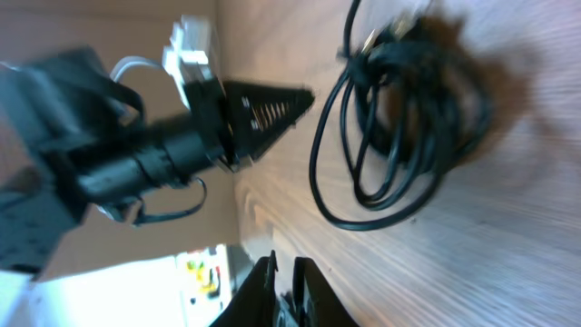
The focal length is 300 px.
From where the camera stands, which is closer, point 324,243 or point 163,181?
point 163,181

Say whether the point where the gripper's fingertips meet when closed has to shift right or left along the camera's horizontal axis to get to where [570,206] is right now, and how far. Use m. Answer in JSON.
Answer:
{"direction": "right", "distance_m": 0.148}

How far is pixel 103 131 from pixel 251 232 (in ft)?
2.06

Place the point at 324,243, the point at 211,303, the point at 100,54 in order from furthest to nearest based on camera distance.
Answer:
the point at 211,303
the point at 100,54
the point at 324,243

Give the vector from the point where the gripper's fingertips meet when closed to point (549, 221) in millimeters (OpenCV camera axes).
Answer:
(146, -2, 67)

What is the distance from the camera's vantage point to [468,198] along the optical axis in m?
0.20

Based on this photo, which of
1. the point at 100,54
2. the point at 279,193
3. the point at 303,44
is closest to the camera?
the point at 303,44

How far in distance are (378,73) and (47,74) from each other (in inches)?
9.08

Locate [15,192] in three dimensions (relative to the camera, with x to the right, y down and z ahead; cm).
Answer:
(-19.3, 2.1, 20.7)

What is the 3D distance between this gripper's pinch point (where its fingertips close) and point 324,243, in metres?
0.34

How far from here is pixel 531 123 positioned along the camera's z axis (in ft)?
0.53

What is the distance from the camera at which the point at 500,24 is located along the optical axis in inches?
6.68

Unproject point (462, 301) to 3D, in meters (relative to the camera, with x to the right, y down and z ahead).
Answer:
(0.133, 0.105, 0.221)

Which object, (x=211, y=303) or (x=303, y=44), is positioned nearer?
(x=303, y=44)

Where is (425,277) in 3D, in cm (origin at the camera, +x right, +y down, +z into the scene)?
(11.9, 9.9, 25.2)

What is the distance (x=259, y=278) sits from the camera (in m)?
0.07

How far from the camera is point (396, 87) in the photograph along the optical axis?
0.25 m

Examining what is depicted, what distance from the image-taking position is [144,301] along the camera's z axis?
6.578ft

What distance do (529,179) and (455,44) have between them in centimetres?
9.7

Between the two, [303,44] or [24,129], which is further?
[303,44]

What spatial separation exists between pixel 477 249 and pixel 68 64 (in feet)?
1.04

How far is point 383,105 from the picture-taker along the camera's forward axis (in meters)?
0.27

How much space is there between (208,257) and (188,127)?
7.197ft

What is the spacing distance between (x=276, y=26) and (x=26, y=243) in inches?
15.90

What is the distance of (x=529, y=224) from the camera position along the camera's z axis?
171 mm

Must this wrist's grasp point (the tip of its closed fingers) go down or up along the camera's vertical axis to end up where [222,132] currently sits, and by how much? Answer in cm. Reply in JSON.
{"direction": "up", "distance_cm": 5.9}

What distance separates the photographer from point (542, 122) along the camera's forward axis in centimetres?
15.8
